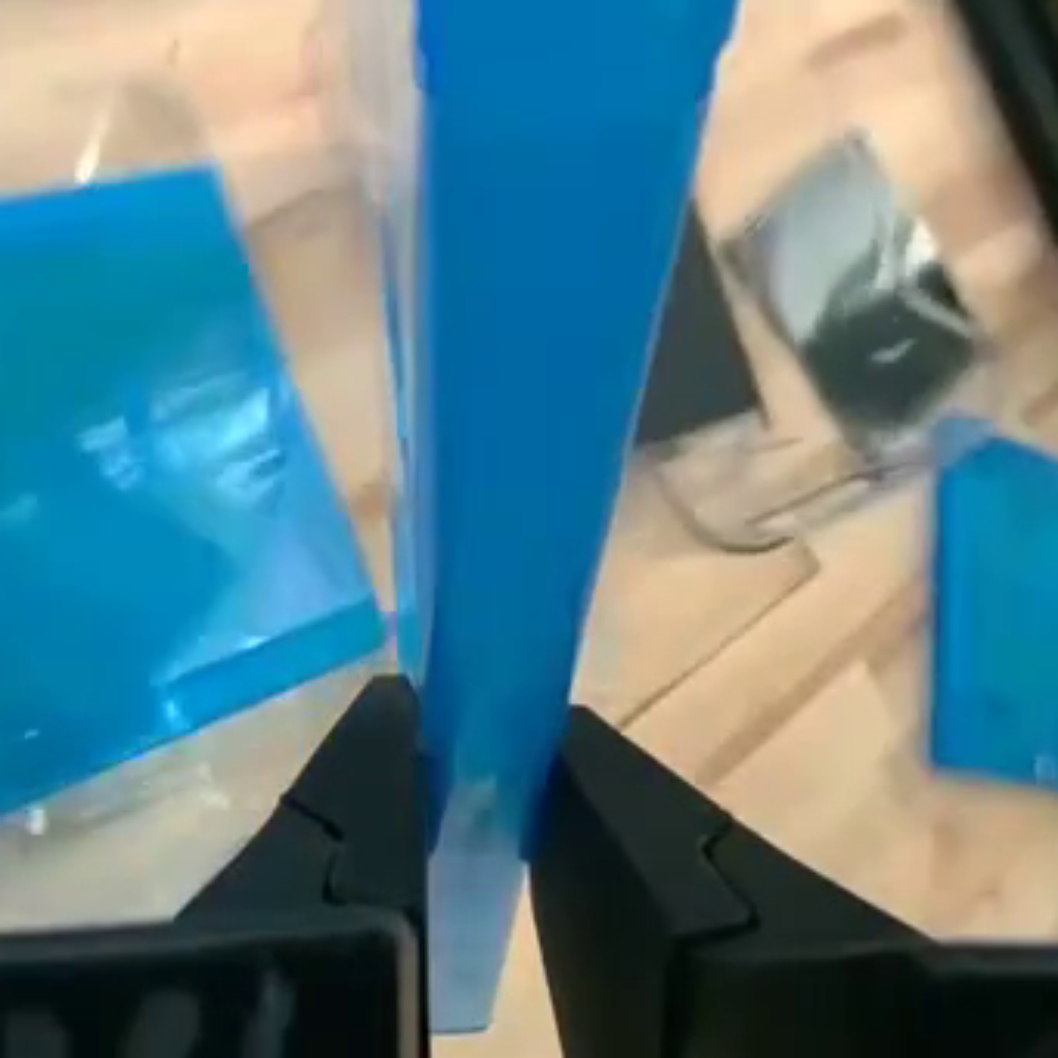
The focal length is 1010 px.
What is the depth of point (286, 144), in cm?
39.6
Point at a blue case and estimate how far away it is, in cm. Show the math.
Position in the image: (1028, 507)
Edges: (1026, 445), (1026, 783)
Apparent size = 783 - 445 = 338 px
Actual size ≈ 18.5 cm
Distance from the camera = focal length * actual size / apparent size = 1010 * 18.5 / 338 = 55.3 cm
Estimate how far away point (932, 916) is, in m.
0.462
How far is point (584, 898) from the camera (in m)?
0.075
